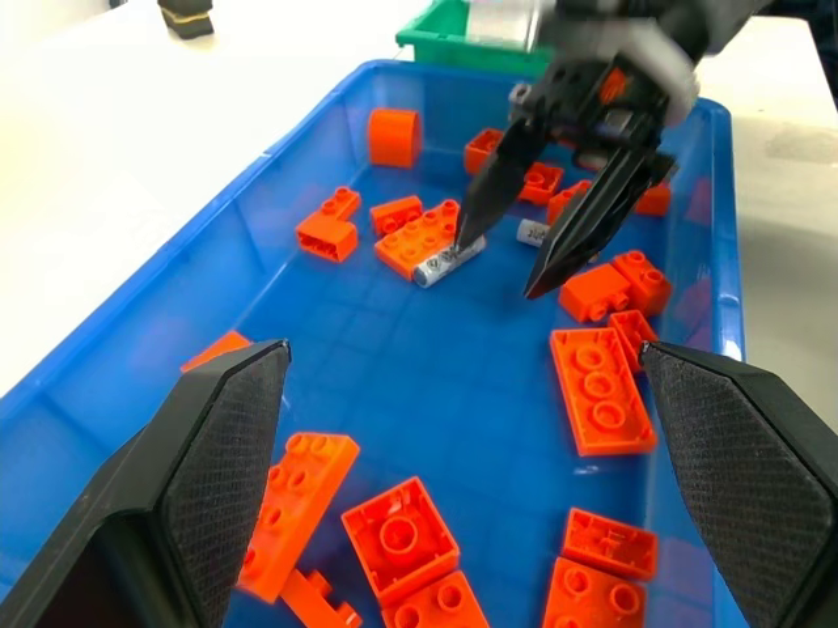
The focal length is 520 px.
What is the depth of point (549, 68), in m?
0.24
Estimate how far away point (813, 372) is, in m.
0.23
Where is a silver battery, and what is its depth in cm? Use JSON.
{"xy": [449, 258], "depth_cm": 27.8}
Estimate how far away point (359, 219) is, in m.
0.32
